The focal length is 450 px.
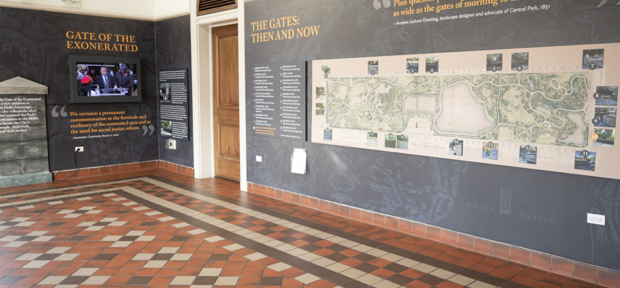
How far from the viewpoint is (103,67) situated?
753 centimetres

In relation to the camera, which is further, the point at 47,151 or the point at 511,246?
the point at 47,151

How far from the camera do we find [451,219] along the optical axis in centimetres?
420

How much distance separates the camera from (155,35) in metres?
8.14

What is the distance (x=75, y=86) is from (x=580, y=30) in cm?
696

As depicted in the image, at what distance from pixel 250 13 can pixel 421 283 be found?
4.29 metres

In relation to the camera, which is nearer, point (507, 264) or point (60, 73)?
point (507, 264)

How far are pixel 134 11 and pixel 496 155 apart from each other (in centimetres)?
658

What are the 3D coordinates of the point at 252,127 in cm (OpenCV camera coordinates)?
(-81, -23, 634)

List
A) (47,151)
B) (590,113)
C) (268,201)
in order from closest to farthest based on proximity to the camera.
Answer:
1. (590,113)
2. (268,201)
3. (47,151)

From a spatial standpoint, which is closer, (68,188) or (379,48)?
(379,48)

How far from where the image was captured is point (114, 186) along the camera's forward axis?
6.77 metres

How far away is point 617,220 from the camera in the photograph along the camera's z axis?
326cm

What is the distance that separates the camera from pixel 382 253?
158 inches

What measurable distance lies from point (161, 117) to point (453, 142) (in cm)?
570

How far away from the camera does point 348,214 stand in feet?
16.9

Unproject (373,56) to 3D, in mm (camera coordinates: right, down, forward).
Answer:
(665, -923, 4718)

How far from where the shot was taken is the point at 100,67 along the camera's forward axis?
7.51 meters

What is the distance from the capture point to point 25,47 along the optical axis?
6.81 metres

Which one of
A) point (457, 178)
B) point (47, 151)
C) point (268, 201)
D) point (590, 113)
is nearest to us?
point (590, 113)

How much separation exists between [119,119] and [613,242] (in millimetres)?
7229

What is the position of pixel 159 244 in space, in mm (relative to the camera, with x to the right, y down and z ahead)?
(-1403, 942, 4263)

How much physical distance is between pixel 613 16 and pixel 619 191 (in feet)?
4.13
